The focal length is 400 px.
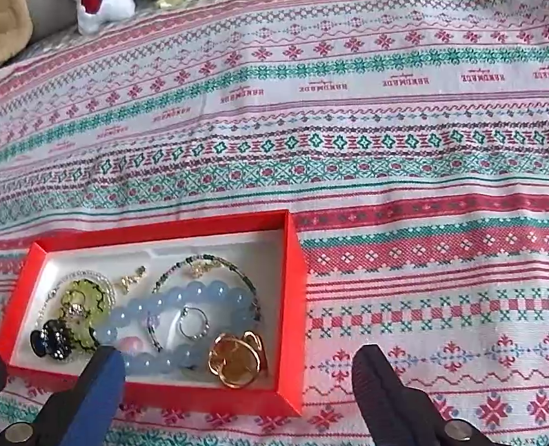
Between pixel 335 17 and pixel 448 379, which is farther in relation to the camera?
pixel 335 17

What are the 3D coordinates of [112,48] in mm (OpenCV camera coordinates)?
(-193, -219, 425)

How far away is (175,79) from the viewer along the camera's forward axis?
1.256 ft

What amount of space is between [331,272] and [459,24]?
0.277 m

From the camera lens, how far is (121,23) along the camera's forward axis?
0.549 metres

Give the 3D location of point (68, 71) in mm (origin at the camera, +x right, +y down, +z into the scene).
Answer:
(-260, -201, 435)

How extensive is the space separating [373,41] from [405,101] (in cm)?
7.5

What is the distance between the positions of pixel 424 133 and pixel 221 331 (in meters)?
0.209

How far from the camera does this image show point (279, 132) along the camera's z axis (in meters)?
0.306

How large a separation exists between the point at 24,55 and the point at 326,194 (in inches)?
28.66

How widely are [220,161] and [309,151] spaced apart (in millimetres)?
65

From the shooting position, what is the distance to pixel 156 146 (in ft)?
1.056

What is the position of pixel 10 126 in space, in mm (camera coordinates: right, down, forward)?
(-356, -140, 445)

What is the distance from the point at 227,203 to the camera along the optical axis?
0.273m

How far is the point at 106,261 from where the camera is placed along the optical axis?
23.4 cm

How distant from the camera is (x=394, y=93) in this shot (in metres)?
0.311

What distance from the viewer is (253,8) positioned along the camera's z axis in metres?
0.385

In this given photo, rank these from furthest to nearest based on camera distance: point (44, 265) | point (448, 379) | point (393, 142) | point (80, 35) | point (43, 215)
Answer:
point (80, 35) → point (43, 215) → point (393, 142) → point (44, 265) → point (448, 379)

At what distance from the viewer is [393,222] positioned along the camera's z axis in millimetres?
239

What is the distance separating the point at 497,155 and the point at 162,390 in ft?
0.846

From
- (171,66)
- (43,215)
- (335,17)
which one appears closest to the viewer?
(43,215)

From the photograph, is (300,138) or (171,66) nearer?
(300,138)

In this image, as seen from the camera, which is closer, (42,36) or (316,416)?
(316,416)
